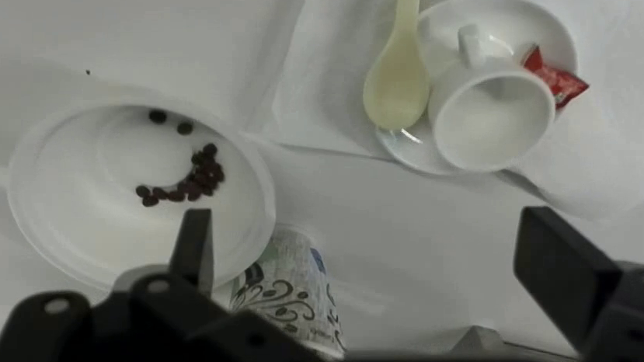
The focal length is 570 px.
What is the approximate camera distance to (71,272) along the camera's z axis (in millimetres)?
347

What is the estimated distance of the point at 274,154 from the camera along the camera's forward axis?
372 millimetres

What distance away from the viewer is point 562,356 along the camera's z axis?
0.53 meters

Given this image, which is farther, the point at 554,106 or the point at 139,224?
the point at 139,224

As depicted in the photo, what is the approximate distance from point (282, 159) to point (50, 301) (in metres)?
0.28

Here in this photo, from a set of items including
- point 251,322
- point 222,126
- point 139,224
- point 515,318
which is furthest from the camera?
point 515,318

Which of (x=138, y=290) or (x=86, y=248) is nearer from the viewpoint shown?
(x=138, y=290)

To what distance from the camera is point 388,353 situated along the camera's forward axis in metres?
0.51

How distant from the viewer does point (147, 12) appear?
1.004ft

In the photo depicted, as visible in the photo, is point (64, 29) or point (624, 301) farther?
point (64, 29)

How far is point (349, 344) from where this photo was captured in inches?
19.66

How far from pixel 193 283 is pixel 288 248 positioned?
0.883 ft

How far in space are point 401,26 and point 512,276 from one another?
0.24 metres

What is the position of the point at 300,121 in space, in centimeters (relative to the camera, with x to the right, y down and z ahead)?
(-1.4, -3.7, 35.0)

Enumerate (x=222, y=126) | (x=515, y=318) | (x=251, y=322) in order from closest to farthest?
(x=251, y=322) → (x=222, y=126) → (x=515, y=318)

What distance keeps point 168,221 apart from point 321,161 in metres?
0.11

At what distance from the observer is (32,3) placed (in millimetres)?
297

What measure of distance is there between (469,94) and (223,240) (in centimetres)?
17.5

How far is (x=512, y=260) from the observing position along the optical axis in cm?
44.9

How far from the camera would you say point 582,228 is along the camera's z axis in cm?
43.3

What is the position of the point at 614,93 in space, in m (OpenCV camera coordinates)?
(0.173, -0.053, 0.359)

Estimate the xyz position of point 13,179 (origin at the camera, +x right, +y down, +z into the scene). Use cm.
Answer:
(-17.2, -0.1, 30.3)

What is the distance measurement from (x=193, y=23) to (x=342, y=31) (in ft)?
0.28
